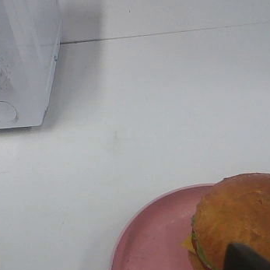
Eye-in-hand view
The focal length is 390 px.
Q: Relative to my gripper, is the burger at pixel (256, 224) on the left or the right?
[A] right [B] left
A: A
Q: How much does the wrist need to advance for the fingertips to be even with the burger at pixel (256, 224)?
[A] 151 millimeters [B] 319 millimeters [C] 464 millimeters [D] 220 millimeters
A: A
